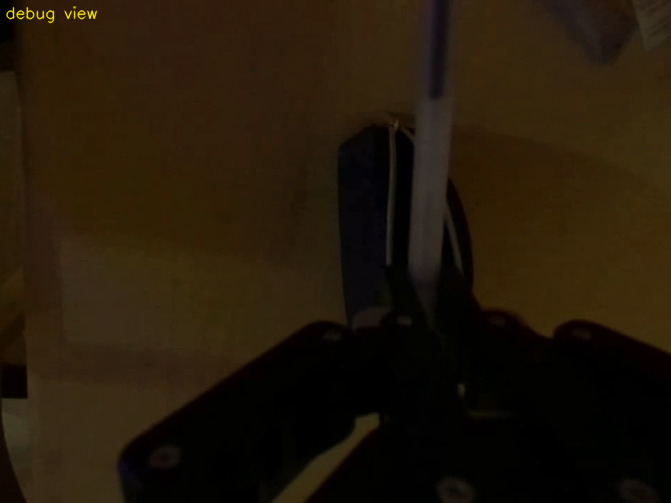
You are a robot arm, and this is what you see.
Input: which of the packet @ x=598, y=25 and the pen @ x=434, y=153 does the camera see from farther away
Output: the packet
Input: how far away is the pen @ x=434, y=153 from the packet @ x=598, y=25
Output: around 8.8 inches
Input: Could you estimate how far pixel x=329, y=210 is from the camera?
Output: around 13.6 inches
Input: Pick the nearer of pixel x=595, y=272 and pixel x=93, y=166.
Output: pixel x=93, y=166
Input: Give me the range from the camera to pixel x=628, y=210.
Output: around 14.8 inches
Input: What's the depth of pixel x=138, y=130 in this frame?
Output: around 12.1 inches
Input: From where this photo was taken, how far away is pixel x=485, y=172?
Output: around 13.6 inches
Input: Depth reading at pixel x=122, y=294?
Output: around 13.8 inches
